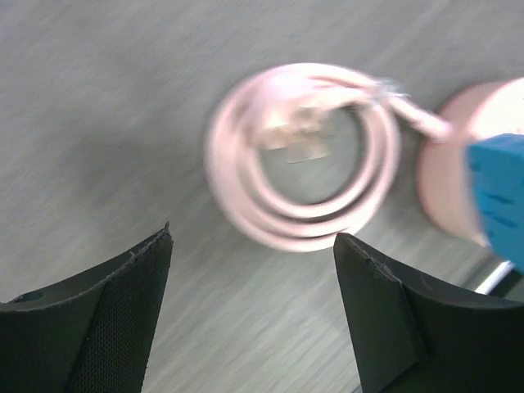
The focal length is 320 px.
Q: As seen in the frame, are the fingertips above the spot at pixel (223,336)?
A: Yes
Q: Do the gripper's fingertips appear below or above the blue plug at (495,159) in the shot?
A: Below
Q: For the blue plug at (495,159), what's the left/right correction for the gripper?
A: Right: 4.4 inches
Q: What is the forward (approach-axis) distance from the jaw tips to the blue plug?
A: ~1.0 inches
